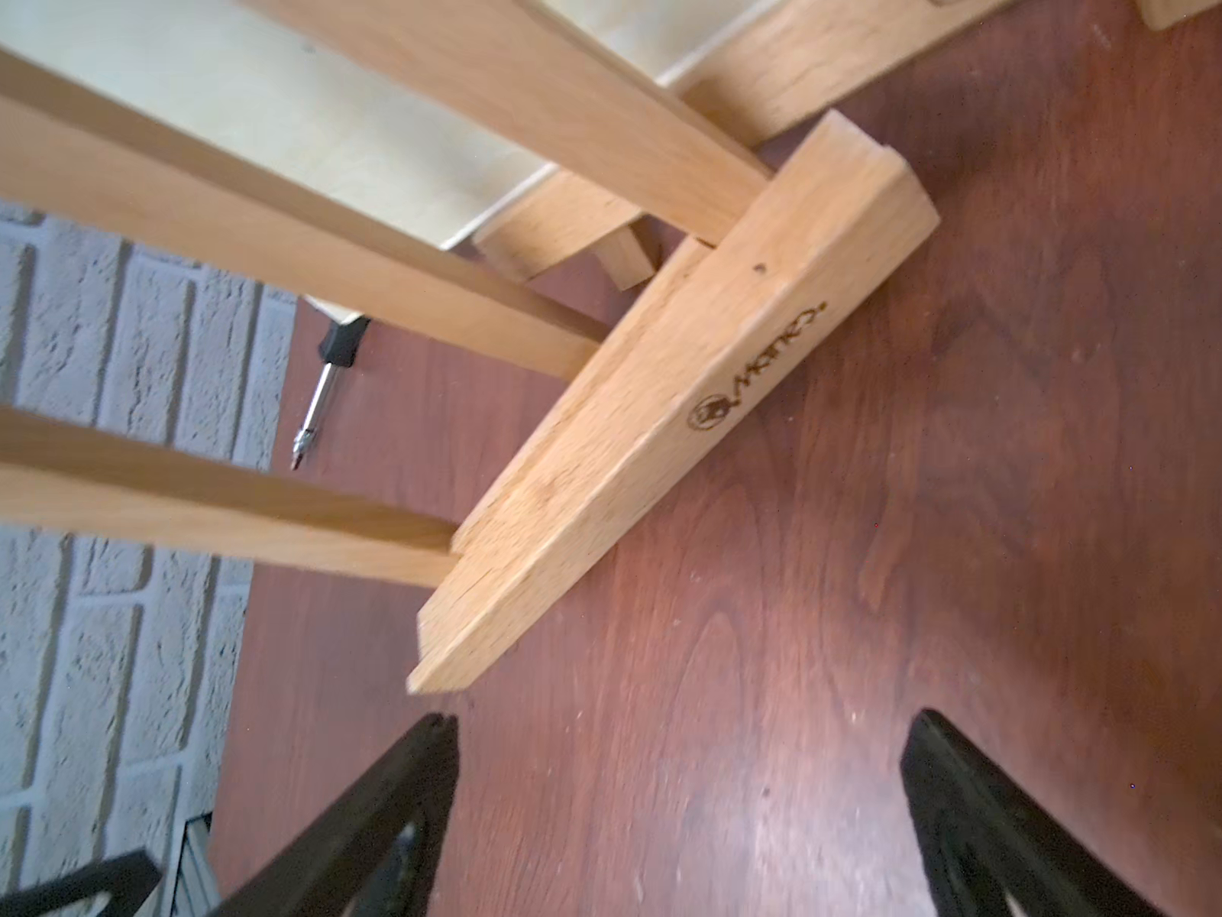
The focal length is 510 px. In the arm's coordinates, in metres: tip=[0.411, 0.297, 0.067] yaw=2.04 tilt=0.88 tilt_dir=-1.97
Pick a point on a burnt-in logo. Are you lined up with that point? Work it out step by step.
Burnt-in logo: at (709, 412)
Where the gripper would land if lowered straight down: (814, 682)
Gap right in the image ~ -0.005 m
Gap up in the image ~ 0.062 m
Image right, in the arm's axes = (cos(yaw), sin(yaw)) = (cos(2.04), sin(2.04)) = (-0.452, 0.892)
Image up, in the arm's axes = (-sin(yaw), cos(yaw)) = (-0.892, -0.452)
Move = gap right * image right + gap up * image up = -0.005 * (-0.452, 0.892) + 0.062 * (-0.892, -0.452) = (-0.053, -0.032) m
Goal = tip + move = (0.411, 0.297) + (-0.053, -0.032) = (0.358, 0.265) m
Length of the move = sqrt((-0.053)**2 + (-0.032)**2) = 0.062 m
Lined up (within 0.02 m)? 0.062 >= 0.02, so no
